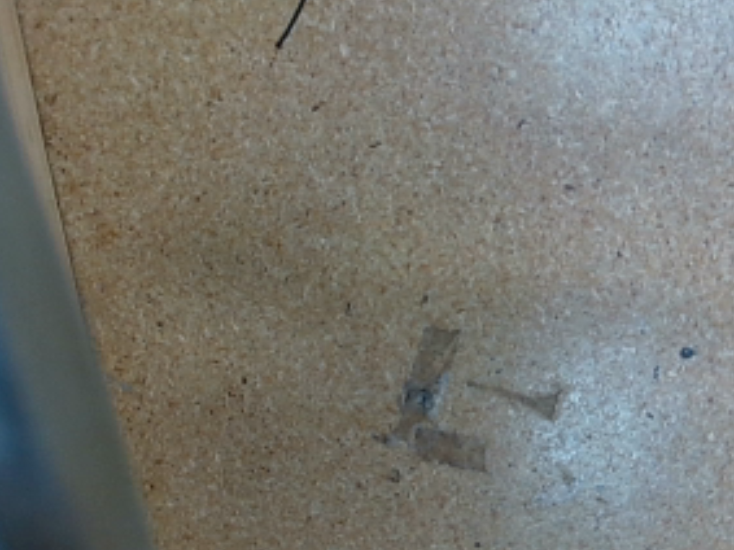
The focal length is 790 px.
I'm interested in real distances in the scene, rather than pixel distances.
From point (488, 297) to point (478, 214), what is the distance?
2.6 cm

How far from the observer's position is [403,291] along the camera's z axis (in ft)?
0.820

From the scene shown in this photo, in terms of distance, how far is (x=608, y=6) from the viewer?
226 millimetres

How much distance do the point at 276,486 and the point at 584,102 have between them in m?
0.158

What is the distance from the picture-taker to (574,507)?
0.250 m

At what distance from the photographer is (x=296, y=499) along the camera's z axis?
0.268 m

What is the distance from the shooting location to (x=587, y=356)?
9.52 inches

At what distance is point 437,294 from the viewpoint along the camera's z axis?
248 millimetres

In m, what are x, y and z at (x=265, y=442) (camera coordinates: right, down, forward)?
(-0.034, 0.056, 0.267)

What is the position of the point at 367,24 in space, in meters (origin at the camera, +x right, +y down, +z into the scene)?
(0.000, -0.075, 0.239)

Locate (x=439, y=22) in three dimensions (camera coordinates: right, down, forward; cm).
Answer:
(2.2, -7.5, 23.5)

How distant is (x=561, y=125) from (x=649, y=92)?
1.02 inches

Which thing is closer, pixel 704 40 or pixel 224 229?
pixel 704 40

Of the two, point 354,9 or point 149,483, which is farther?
point 149,483

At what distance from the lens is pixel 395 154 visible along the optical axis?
0.244 metres

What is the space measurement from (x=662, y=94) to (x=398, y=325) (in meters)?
0.104

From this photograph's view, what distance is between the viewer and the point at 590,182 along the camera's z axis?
0.767ft

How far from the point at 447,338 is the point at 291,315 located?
0.051m

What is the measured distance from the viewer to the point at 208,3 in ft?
0.810

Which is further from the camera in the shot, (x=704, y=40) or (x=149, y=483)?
(x=149, y=483)

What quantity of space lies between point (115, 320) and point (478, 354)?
0.123 metres
